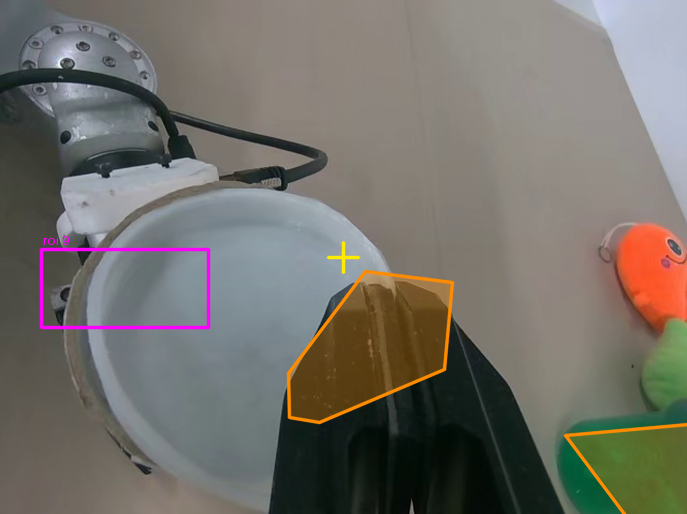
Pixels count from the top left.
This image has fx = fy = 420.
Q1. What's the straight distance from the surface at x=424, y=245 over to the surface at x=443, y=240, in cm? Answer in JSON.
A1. {"value_cm": 2.0}

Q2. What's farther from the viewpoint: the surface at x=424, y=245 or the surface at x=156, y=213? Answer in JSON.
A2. {"value": "surface at x=424, y=245"}

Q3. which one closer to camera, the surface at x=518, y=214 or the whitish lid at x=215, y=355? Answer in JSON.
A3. {"value": "whitish lid at x=215, y=355"}

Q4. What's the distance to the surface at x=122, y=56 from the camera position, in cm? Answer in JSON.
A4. {"value_cm": 20.1}

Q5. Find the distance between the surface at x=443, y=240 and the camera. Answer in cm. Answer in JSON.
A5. {"value_cm": 33.2}

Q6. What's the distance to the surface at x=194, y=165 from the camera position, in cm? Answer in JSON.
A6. {"value_cm": 16.7}

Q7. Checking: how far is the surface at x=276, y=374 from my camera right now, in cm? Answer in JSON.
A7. {"value_cm": 10.1}

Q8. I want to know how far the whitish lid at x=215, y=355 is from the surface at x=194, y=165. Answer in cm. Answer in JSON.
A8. {"value_cm": 9.5}

